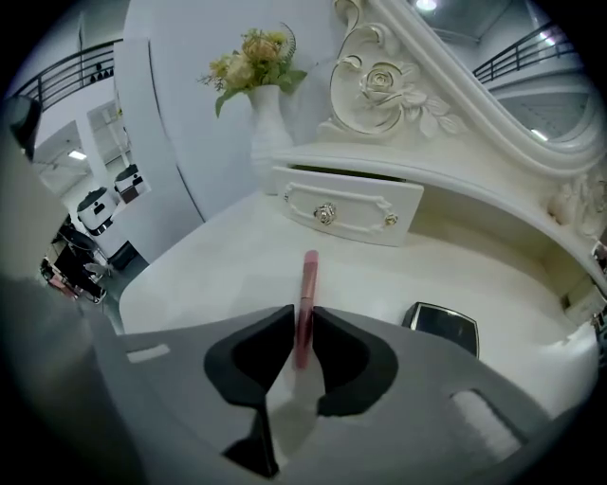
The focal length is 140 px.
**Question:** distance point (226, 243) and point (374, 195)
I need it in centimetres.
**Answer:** 19.2 cm

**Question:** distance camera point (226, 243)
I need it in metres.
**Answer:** 0.187 m

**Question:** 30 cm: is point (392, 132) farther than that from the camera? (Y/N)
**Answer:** N

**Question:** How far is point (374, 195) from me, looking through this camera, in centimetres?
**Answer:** 12.3 cm

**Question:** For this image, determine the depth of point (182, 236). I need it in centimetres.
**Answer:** 99.7 cm

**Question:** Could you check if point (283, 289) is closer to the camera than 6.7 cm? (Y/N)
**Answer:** N

